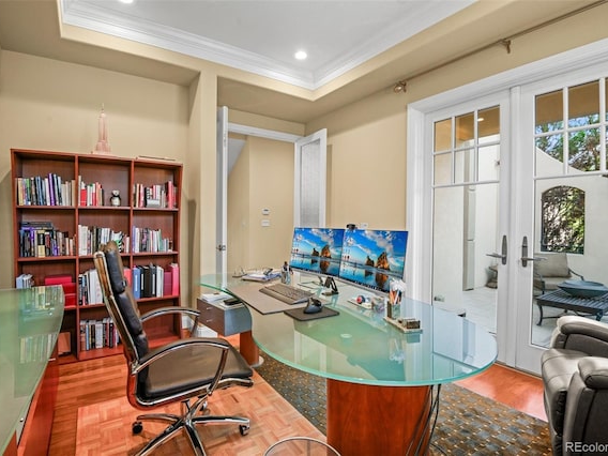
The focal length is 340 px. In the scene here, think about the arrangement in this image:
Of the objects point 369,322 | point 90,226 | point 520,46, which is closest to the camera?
point 369,322

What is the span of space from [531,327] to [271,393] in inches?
79.7

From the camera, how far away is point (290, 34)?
3077mm

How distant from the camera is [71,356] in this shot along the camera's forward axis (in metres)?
2.86

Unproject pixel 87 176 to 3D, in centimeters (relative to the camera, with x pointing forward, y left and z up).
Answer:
(307, 202, 48)

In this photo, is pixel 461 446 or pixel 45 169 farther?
pixel 45 169

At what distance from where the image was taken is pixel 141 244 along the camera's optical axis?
318 cm

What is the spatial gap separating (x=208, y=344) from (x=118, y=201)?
2.21 metres

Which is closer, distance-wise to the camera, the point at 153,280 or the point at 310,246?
the point at 310,246

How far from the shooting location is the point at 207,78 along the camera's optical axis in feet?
10.8

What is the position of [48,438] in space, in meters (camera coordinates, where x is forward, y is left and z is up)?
(1.67, 1.30, -1.07)

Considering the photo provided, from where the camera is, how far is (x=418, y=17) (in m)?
2.77

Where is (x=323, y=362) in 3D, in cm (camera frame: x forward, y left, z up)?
(112, -6, -45)

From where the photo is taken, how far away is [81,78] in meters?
3.11

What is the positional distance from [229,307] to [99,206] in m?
1.63

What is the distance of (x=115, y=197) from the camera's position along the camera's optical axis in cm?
307

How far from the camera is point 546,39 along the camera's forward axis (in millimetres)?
2474

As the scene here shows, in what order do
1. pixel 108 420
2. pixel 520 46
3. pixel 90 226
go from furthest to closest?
pixel 90 226 → pixel 520 46 → pixel 108 420

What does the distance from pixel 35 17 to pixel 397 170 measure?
10.6ft

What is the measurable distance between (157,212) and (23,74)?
5.31ft

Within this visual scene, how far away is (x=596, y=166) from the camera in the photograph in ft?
7.80

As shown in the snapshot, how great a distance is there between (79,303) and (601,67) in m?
4.31

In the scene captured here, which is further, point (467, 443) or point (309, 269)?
point (309, 269)
